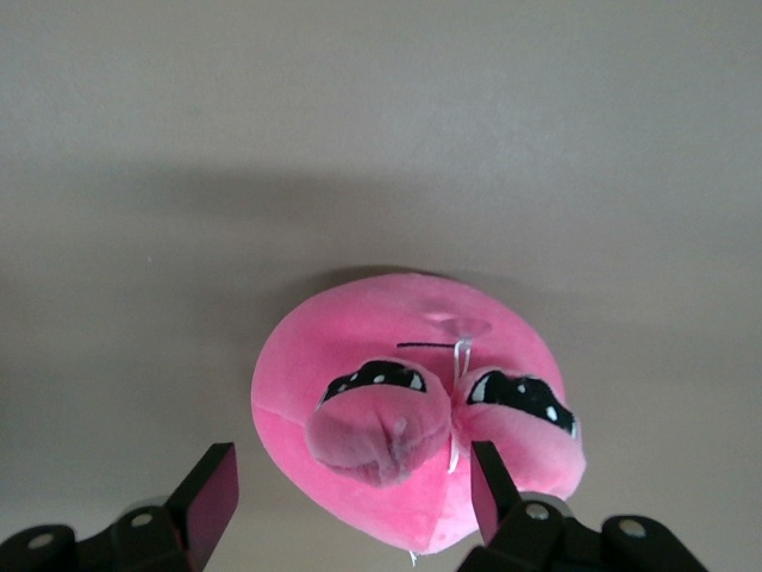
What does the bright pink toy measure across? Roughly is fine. Roughly 186 millimeters.
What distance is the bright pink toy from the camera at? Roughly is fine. About 209 millimeters.
